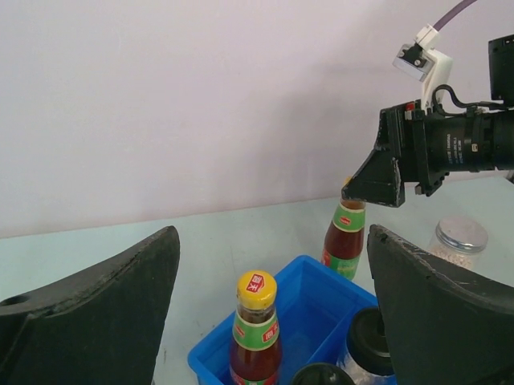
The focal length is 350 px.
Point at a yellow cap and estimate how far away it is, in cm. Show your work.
Position in the image: (257, 286)
Edge pixels: (237, 289), (276, 289)
Size in pixels = 276 - 237 = 39 px
Real size ≈ 3.2 cm
Depth = focal length × real size / size in pixels = 350 × 3.2 / 39 = 28.7 cm
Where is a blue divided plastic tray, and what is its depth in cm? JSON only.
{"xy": [319, 300], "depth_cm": 46.9}
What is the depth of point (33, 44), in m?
0.442
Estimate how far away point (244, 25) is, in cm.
49.5
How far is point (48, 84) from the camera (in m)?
0.471
